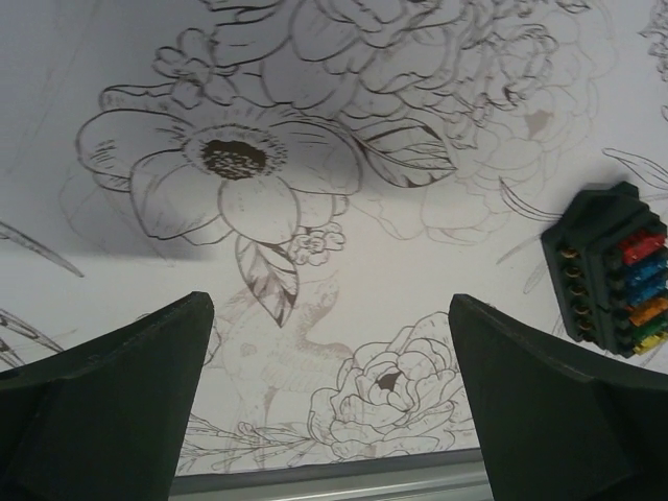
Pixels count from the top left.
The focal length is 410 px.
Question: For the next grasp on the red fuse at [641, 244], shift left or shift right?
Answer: right

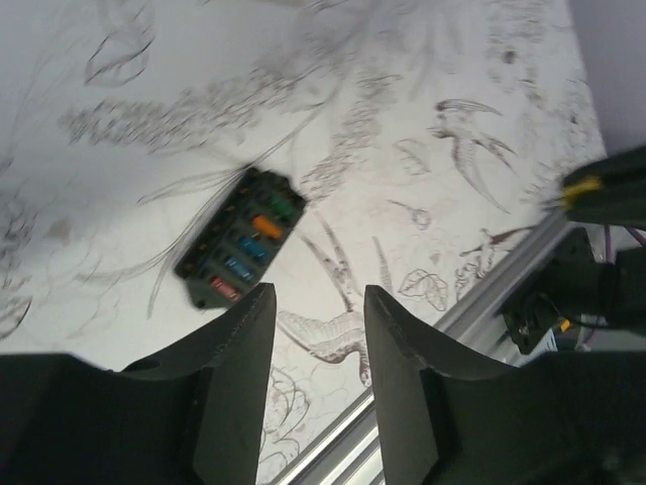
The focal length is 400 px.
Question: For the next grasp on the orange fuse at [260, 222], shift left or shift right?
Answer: left

